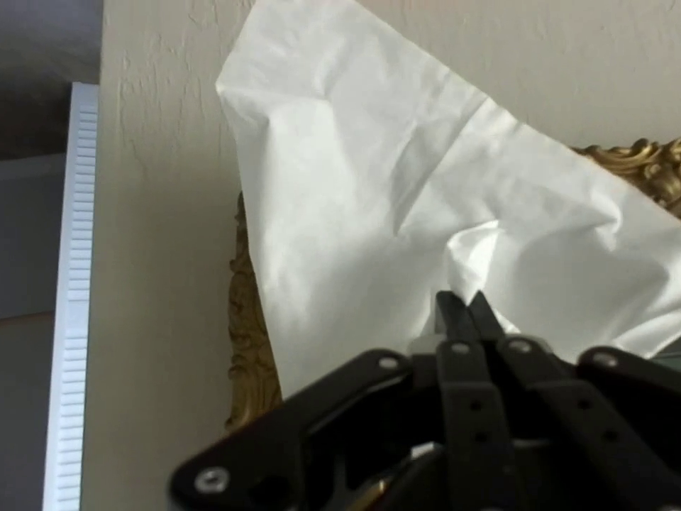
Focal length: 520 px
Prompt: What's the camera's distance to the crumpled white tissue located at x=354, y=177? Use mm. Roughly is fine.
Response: 182 mm

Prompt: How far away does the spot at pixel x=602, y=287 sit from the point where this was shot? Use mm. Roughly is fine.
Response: 162 mm

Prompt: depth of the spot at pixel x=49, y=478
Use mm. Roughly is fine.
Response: 1576 mm

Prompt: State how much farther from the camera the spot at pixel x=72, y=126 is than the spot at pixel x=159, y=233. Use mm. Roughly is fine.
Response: 1639 mm

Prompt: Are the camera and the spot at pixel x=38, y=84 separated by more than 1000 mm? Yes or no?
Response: Yes

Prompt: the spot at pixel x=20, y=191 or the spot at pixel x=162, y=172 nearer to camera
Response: The spot at pixel x=162, y=172

